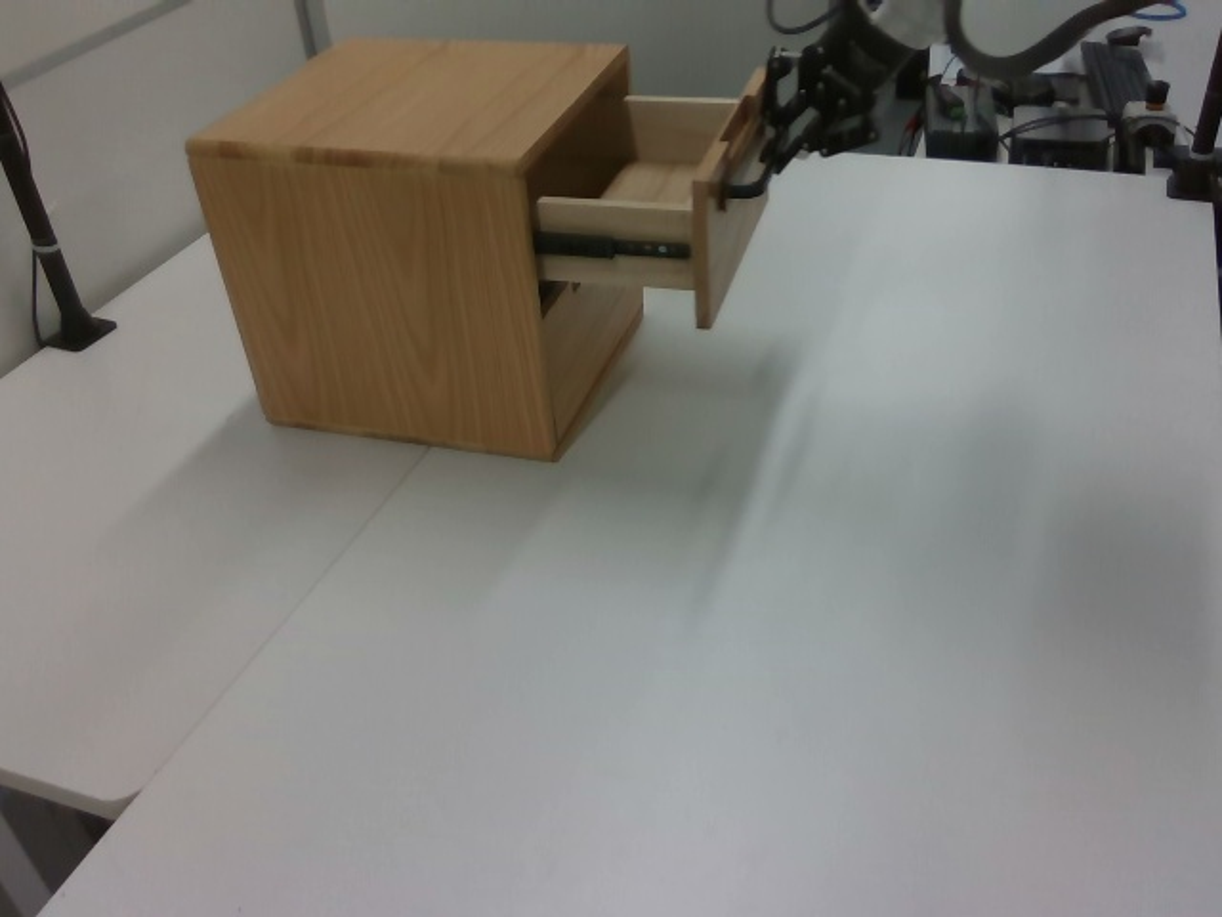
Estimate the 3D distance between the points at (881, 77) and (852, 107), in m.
0.050
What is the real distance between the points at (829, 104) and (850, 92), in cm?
2.2
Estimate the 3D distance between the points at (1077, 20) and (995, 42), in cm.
5.8
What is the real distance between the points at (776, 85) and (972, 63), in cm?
22.7
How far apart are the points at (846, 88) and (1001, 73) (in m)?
0.203
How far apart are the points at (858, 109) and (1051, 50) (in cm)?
23.9
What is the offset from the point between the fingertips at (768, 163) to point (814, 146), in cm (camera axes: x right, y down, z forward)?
4.1, -0.9, -3.1
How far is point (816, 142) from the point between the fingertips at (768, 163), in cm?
5.5
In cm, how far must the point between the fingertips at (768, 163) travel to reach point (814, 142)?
5.6
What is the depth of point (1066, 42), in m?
0.875
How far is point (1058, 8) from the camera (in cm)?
85.9
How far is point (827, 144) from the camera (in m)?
1.127
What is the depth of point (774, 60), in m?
1.083
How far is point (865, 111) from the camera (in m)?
1.097
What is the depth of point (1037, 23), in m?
0.866
